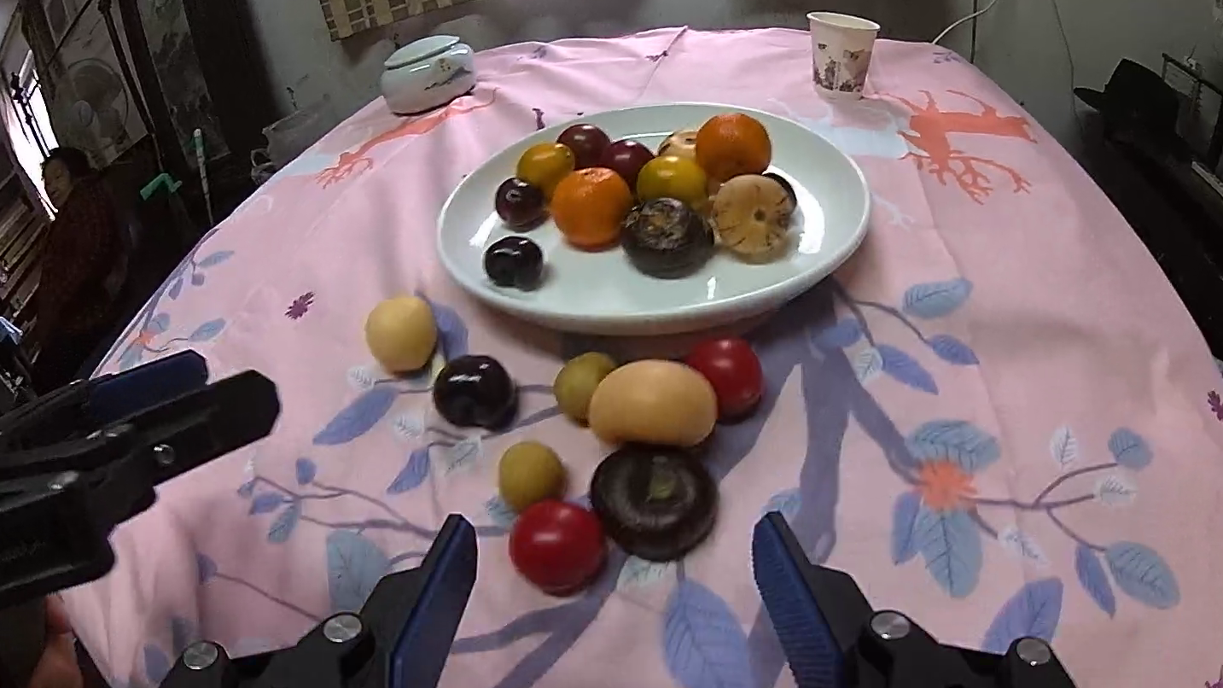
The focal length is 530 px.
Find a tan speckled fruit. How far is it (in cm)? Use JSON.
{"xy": [650, 399], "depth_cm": 17.8}
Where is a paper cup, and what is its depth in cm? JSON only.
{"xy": [840, 42], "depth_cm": 38.0}
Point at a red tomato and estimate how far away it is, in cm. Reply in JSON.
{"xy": [556, 539], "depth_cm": 16.0}
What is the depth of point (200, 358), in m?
0.16
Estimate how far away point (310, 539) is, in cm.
19.6
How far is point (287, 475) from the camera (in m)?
0.22
